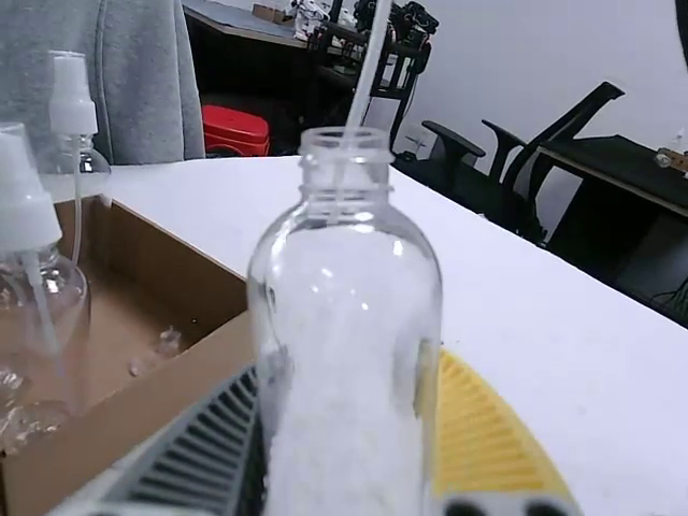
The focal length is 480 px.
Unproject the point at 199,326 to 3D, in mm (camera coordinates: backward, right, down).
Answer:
(-312, -94, 44)

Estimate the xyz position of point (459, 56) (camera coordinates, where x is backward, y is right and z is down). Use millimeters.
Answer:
(-2058, 481, -851)

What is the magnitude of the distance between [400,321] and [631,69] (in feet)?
6.639

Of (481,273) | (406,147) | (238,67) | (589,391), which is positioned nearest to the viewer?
(589,391)

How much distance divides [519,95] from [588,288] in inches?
63.83

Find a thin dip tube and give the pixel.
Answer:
(361,92)

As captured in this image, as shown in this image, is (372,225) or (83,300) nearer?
(372,225)

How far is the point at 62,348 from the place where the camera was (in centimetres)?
19.7

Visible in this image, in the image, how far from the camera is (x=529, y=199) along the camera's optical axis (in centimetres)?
147.6

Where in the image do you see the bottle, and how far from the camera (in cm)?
[344,356], 9.2 cm

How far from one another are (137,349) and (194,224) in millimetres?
172

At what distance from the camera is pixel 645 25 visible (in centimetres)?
166.2

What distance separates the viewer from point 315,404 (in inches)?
3.63

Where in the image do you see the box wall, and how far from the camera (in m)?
(141, 391), 0.214 m

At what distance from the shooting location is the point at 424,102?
2.207 metres

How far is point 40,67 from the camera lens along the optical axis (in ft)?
1.281

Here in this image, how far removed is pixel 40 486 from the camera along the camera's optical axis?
0.616 feet

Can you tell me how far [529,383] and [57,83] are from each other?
0.361m

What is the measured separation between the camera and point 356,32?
1.649 meters

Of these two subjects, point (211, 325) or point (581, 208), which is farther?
point (581, 208)
